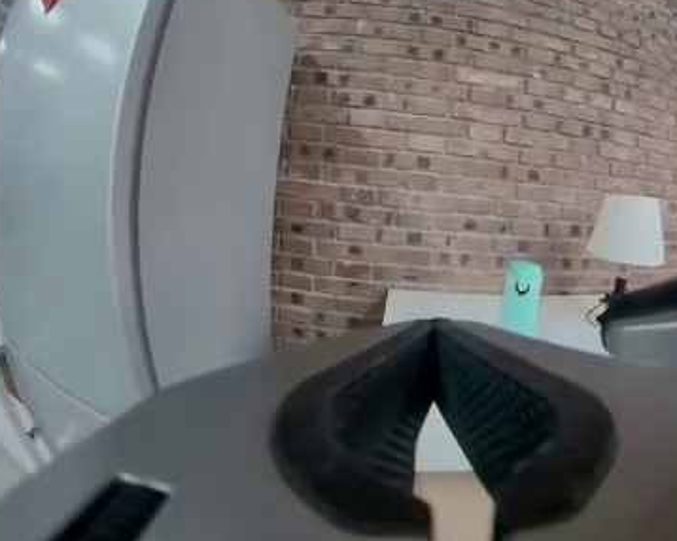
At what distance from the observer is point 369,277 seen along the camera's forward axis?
904 mm

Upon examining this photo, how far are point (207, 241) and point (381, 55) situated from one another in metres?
0.693

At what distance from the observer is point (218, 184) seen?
1.800 ft

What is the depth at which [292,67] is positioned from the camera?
0.758 metres

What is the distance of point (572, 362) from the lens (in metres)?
0.064

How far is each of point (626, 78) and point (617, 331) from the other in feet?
3.731

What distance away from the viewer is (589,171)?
2.125 ft

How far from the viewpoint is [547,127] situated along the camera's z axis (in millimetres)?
639

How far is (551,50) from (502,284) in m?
0.819

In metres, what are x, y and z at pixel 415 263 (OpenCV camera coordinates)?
(0.230, -0.015, 0.863)

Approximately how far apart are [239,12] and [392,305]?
769 mm

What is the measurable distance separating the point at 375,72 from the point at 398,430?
0.884 m

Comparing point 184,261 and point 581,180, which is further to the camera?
point 581,180

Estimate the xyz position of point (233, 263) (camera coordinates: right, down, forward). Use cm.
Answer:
(-23.6, -0.9, 67.2)

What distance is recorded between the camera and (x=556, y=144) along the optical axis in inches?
25.53

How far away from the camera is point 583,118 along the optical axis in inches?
23.42

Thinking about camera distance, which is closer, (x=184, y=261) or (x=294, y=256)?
(x=184, y=261)

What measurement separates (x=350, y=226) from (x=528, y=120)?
0.656 meters

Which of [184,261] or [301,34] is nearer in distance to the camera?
[184,261]

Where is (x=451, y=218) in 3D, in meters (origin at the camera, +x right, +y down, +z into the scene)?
(0.332, -0.147, 0.797)

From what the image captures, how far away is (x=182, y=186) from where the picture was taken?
1.484ft
